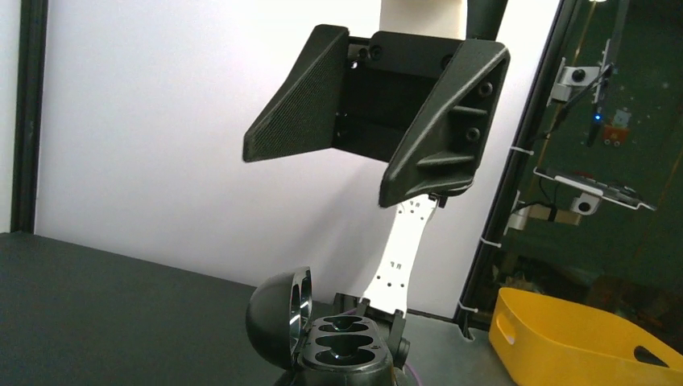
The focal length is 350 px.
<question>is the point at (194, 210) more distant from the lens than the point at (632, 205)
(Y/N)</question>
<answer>Y</answer>
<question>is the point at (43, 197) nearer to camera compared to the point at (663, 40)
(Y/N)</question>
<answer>Y</answer>
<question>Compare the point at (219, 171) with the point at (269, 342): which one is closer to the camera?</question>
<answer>point at (269, 342)</answer>
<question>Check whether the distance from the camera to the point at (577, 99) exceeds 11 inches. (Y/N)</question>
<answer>Y</answer>
